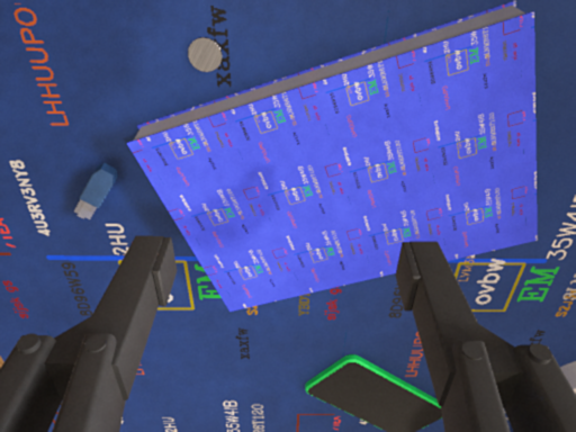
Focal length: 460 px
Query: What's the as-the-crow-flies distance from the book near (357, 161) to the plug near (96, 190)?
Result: 6.8in
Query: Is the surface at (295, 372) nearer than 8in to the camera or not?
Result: no
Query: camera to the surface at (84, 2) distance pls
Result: 9.7in
